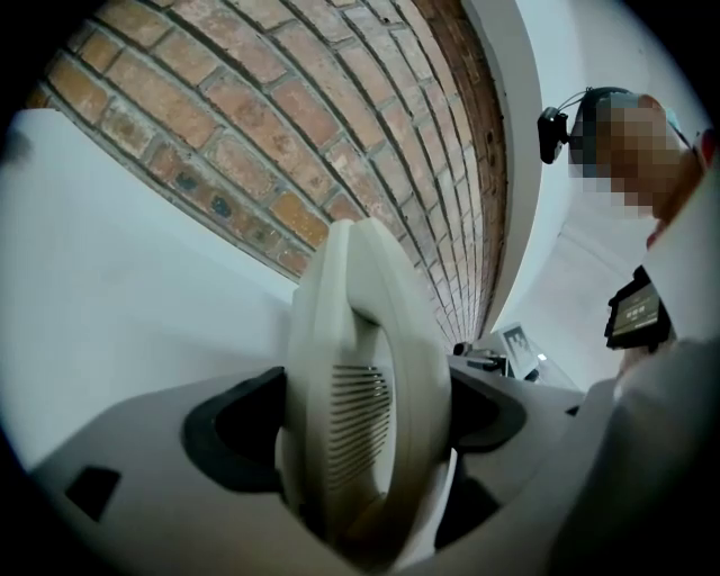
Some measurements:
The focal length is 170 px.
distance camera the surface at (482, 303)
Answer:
About 1118 mm.
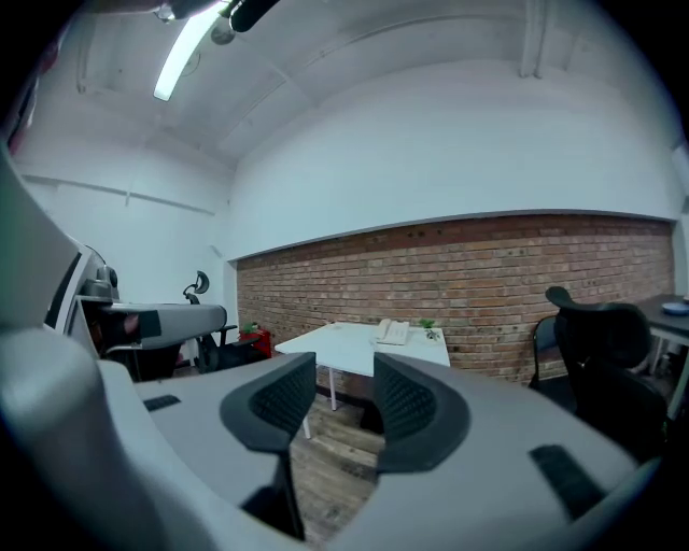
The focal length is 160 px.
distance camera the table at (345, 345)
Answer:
About 765 mm.
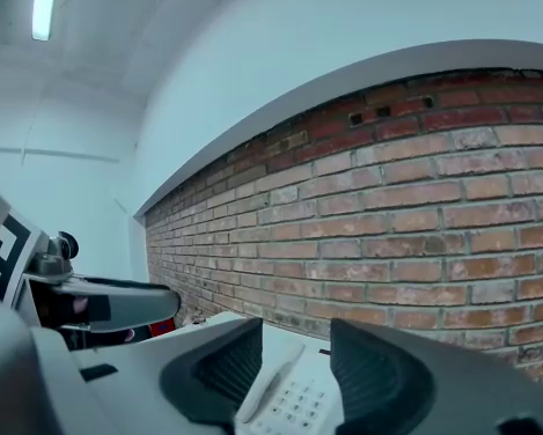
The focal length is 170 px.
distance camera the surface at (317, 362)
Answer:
About 259 mm.
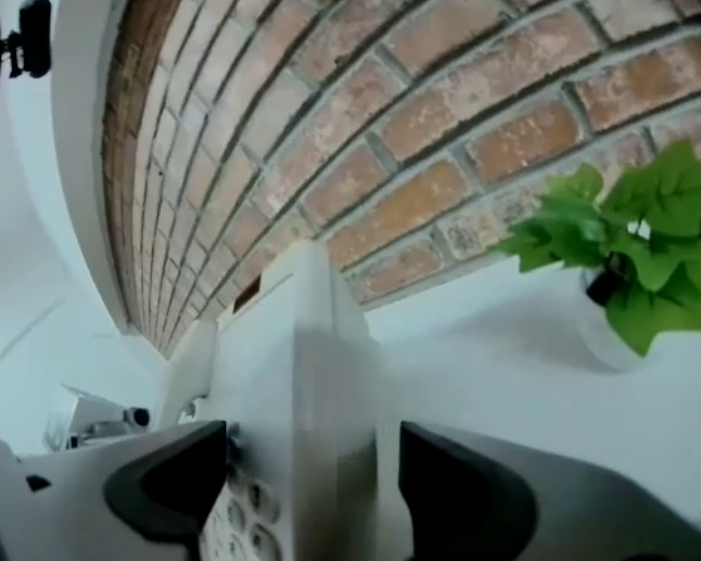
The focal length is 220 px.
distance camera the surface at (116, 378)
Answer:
About 1203 mm.
